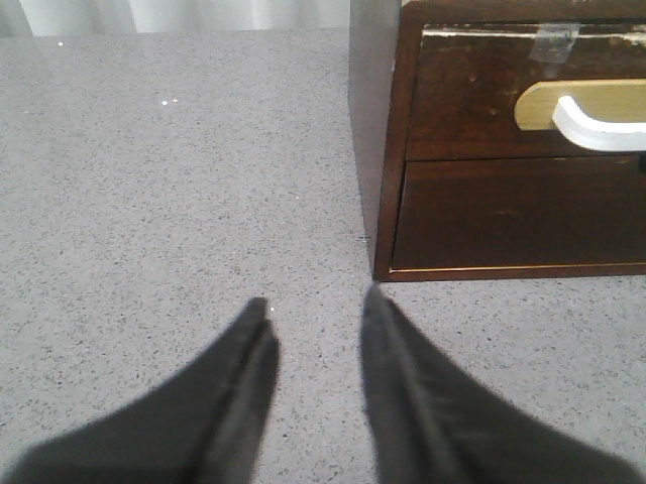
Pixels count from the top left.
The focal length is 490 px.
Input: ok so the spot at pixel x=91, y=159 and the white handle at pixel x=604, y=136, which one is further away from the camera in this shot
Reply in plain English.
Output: It would be the spot at pixel x=91, y=159.
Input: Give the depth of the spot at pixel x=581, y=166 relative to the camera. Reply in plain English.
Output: Close to 29.6 centimetres.
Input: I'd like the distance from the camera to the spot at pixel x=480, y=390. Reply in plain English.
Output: Approximately 8.2 centimetres.
